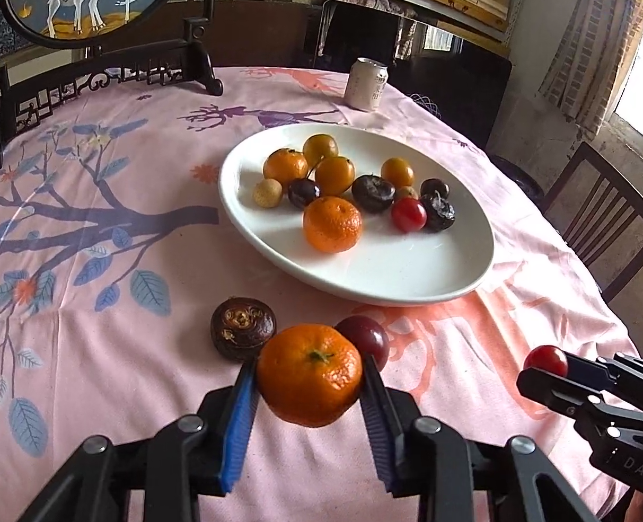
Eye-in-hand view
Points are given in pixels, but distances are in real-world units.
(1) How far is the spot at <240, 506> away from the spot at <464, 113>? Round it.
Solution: 161 cm
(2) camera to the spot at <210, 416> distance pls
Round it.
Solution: 8 cm
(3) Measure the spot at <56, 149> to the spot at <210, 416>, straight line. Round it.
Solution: 42 cm
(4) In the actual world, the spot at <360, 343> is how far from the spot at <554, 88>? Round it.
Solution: 158 cm
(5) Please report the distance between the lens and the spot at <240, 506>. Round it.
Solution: 12 cm
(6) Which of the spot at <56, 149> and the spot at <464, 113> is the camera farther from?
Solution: the spot at <464, 113>
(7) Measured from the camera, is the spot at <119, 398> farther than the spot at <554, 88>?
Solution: no
